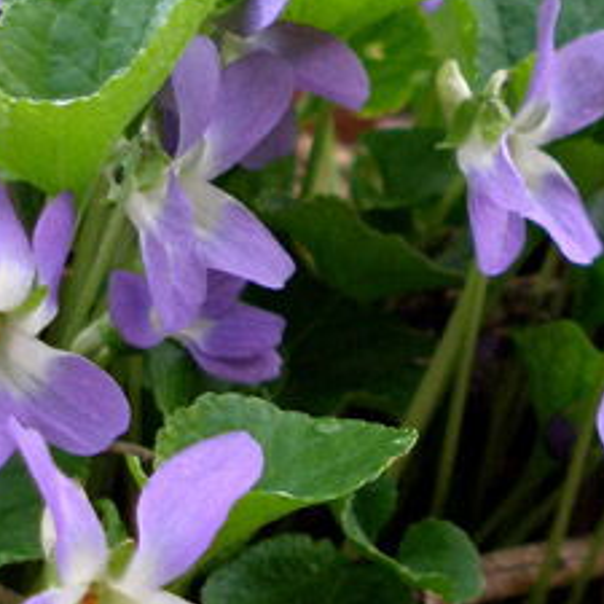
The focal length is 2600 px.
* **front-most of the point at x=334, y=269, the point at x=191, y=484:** The point at x=191, y=484.
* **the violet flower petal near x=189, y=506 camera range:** 17cm.
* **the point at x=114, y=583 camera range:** 18cm.
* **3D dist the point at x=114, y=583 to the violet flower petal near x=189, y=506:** 1cm.
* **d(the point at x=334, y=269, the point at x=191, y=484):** 5cm.
